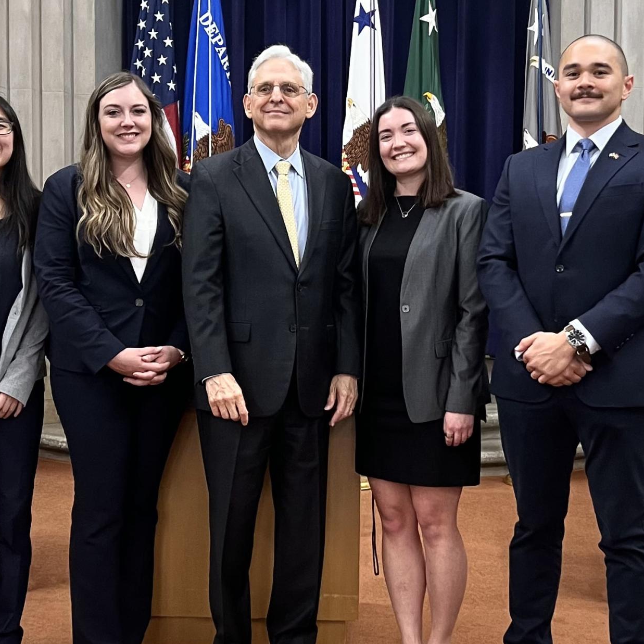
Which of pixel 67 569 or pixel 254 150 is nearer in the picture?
pixel 254 150

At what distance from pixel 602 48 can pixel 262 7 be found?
4.66 m

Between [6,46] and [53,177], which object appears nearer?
[53,177]

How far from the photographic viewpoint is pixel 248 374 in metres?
3.02

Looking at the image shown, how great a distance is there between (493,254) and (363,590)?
5.11 ft

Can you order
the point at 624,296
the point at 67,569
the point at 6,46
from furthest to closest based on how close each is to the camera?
the point at 6,46 → the point at 67,569 → the point at 624,296

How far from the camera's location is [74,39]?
263 inches

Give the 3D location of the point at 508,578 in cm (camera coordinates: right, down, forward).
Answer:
(56, 77, 384)

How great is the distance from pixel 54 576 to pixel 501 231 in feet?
6.97

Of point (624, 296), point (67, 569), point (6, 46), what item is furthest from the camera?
point (6, 46)

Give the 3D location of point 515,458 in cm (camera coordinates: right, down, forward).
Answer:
(45, 32, 295)

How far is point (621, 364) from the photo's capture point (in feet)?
9.16

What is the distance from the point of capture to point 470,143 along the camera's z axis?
278 inches

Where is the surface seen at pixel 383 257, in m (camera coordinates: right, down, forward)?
(0.15, -0.16, 3.06)

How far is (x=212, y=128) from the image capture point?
6871 millimetres

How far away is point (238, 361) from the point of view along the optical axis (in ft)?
9.94

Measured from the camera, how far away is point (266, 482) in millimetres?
3308

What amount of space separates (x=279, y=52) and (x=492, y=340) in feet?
2.85

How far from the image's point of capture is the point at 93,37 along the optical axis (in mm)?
6685

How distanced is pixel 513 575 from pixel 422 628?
17.0 inches

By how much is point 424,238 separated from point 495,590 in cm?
155

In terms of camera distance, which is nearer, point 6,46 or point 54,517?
point 54,517

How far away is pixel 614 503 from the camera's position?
2.86 metres
